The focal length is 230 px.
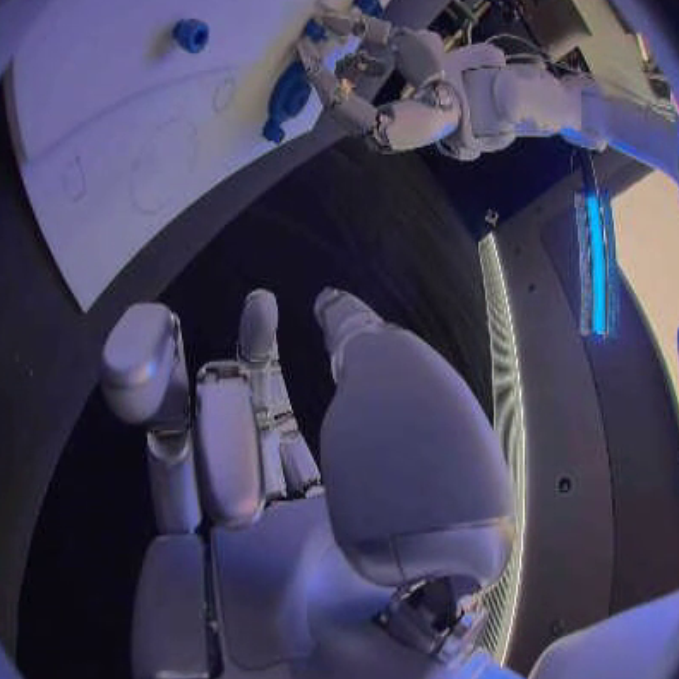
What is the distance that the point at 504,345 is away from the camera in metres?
1.947

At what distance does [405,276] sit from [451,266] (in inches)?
34.05

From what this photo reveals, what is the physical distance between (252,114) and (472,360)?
1.922 metres

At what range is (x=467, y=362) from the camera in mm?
1608

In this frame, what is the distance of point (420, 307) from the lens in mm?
1340

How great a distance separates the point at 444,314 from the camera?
153.7 centimetres

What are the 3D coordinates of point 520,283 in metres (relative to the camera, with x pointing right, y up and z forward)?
(1.946, 0.512, 2.037)

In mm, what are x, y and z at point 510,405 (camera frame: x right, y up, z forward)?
(1460, -421, 1627)

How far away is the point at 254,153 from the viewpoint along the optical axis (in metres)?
0.233

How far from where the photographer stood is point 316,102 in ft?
0.899

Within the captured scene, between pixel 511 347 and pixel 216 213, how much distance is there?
7.944 feet

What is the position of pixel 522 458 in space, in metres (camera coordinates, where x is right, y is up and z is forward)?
(1.372, -0.677, 1.312)

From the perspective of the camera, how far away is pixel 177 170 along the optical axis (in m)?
0.136

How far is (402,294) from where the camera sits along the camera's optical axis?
1.242 meters

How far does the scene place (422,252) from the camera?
5.118 ft
